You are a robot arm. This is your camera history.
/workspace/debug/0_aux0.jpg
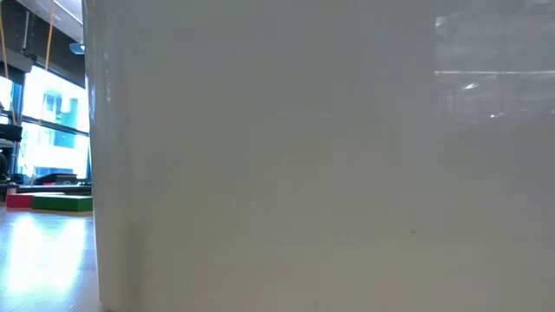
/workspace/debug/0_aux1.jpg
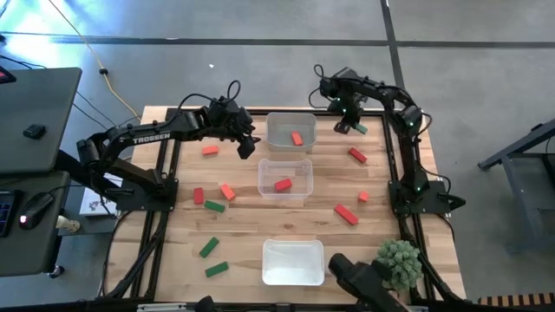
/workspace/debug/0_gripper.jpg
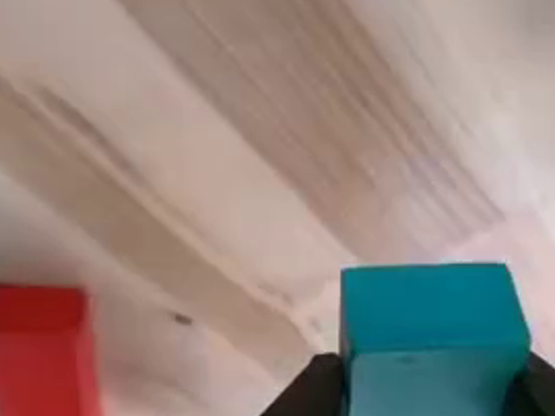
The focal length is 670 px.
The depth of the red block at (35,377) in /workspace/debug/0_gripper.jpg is 7 inches.
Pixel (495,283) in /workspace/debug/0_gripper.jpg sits 4 inches from the camera.
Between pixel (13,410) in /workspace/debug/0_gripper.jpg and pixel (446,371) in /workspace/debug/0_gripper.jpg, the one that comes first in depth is pixel (446,371) in /workspace/debug/0_gripper.jpg.
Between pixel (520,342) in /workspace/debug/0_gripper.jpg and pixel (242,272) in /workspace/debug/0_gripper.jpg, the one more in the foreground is pixel (520,342) in /workspace/debug/0_gripper.jpg.
